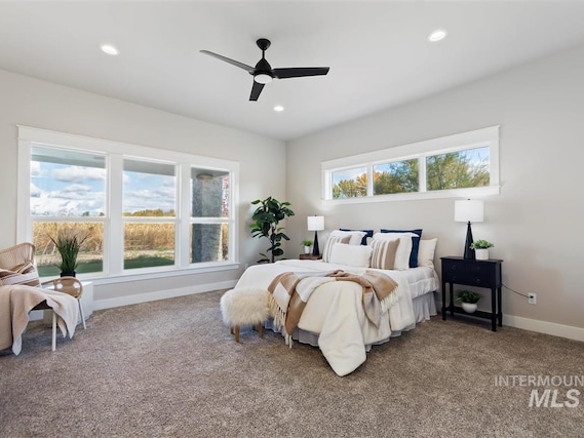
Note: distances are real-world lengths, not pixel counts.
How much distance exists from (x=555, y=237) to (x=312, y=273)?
2629 mm

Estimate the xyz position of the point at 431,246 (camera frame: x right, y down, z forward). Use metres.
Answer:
(1.88, 0.37, 4.02)

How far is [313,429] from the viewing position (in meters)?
1.70

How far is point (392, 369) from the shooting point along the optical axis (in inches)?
94.4

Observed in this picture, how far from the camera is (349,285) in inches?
105

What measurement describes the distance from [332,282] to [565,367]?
77.8 inches

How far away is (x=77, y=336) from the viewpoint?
3138 millimetres

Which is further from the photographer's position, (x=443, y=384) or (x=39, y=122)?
(x=39, y=122)

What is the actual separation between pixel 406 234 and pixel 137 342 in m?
3.44

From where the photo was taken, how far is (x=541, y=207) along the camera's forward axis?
129 inches

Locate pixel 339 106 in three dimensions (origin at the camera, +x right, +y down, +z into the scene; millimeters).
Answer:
(724, -1733, 4593)

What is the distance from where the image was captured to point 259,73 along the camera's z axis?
2.85 m

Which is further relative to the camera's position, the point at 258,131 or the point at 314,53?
the point at 258,131

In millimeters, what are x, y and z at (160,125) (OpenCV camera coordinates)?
(-2118, -1505, 4828)

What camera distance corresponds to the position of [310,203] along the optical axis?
19.7 feet

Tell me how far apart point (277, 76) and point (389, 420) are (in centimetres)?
289

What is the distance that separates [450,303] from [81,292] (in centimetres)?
440

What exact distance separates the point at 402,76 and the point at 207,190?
366 cm

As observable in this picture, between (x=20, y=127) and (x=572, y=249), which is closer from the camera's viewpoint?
(x=572, y=249)

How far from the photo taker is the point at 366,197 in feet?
16.5

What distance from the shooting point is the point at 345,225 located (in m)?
5.34

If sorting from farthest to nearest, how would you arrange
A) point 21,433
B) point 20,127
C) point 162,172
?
point 162,172, point 20,127, point 21,433

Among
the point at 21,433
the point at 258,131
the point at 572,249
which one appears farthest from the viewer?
the point at 258,131
